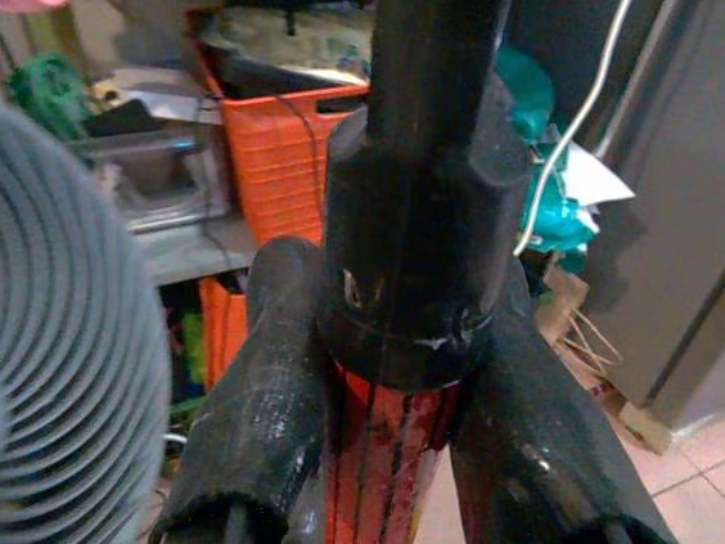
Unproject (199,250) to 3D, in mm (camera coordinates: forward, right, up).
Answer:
(669, -209, 28)

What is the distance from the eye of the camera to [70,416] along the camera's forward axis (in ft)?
0.75

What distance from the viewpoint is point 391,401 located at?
0.224 feet

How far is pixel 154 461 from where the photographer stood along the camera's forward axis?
0.27 meters

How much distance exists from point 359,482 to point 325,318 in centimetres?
3.3

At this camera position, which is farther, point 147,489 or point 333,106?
point 333,106

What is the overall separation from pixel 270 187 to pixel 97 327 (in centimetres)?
35.8

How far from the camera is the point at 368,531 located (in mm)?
94

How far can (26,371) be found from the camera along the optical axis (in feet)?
0.71

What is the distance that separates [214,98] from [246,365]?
1.758 ft

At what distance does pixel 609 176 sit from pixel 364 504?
31.64 inches

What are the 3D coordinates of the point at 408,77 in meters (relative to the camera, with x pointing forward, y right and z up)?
(0.053, 0.005, 0.020)

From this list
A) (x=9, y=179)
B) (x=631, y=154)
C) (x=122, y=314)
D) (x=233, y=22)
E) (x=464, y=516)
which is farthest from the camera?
(x=631, y=154)

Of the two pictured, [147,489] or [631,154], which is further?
[631,154]

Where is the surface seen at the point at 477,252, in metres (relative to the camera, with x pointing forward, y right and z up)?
(0.057, 0.012, 0.002)

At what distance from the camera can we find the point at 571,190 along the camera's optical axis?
2.475 feet

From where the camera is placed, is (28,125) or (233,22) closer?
(28,125)

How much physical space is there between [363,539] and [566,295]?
92.4 cm

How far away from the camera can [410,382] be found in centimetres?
6.6

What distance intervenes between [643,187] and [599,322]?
0.885 ft

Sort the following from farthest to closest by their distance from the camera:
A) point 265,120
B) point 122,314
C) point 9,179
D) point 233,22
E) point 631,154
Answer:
point 631,154, point 233,22, point 265,120, point 122,314, point 9,179

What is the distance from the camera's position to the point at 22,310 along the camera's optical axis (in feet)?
0.70

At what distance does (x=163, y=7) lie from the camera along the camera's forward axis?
77.6 centimetres
